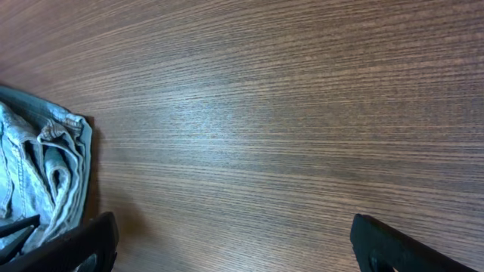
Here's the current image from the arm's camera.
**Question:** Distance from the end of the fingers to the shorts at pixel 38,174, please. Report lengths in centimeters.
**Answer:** approx. 29 cm

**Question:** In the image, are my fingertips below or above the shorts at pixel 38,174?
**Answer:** below

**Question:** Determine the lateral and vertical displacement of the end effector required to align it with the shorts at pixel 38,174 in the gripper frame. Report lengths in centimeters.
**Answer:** left 23 cm; down 8 cm

